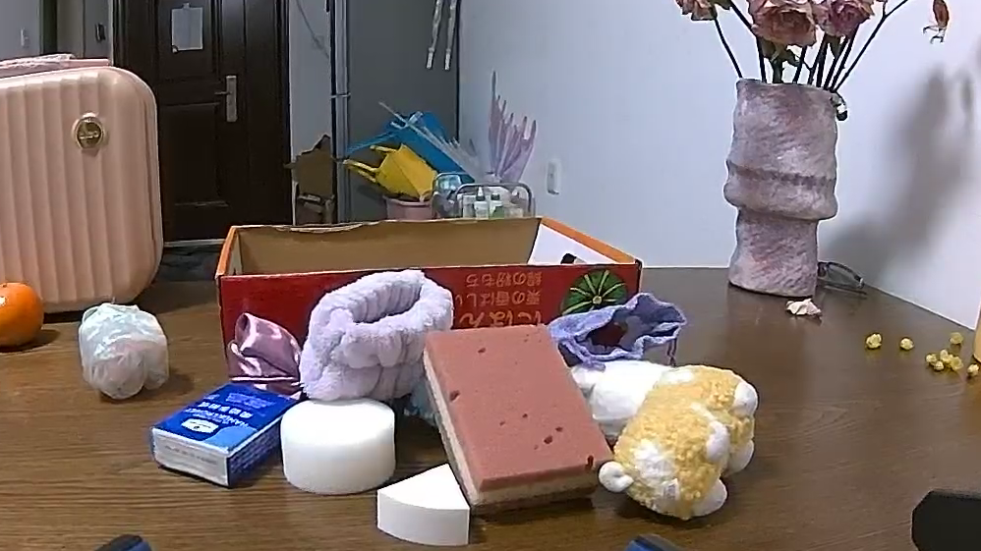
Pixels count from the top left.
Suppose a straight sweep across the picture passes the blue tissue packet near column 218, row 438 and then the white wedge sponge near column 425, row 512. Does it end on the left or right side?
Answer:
right
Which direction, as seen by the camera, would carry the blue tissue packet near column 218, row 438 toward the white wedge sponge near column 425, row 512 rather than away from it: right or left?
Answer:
right
